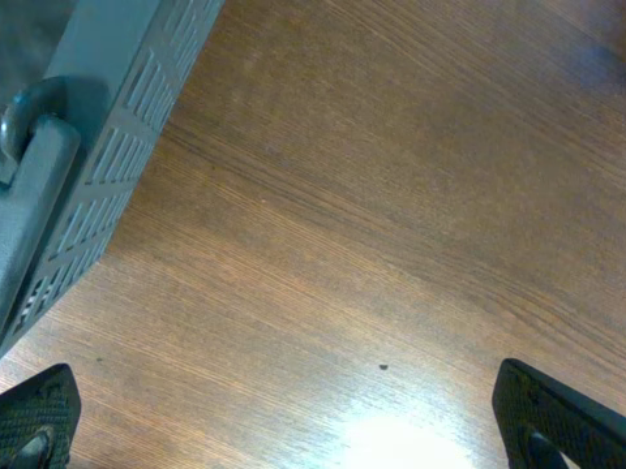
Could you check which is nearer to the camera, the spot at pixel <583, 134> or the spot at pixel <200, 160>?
The spot at pixel <200, 160>.
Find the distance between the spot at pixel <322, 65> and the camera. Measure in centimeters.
Around 37.2 centimeters.
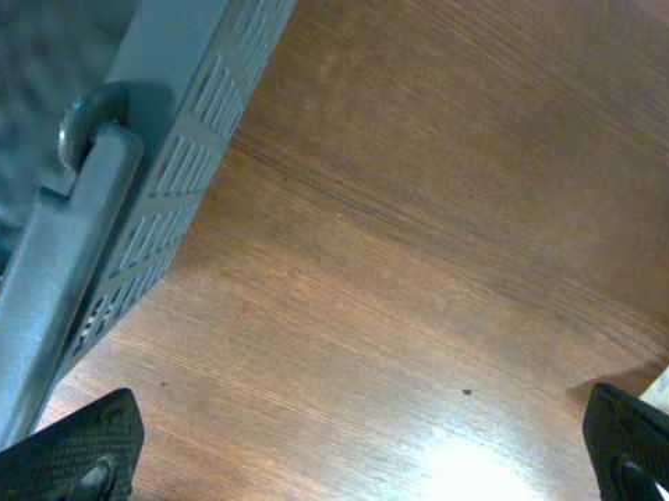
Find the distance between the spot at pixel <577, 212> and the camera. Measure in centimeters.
Around 38.4 centimeters.
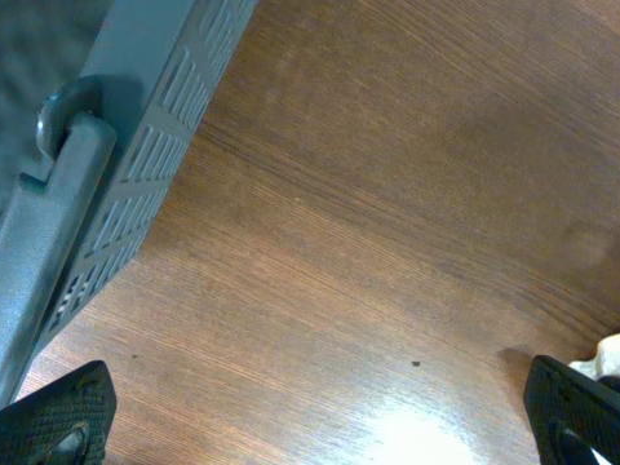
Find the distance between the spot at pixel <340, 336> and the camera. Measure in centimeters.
Around 39.3 centimeters.
